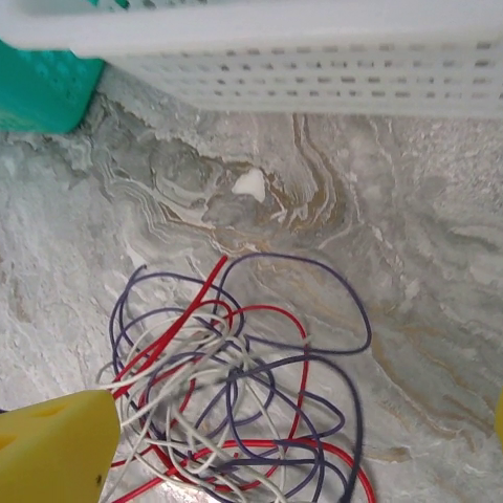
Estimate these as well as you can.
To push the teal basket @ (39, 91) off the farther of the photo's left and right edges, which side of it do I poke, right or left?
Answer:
Left
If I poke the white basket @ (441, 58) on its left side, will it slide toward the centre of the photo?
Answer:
No
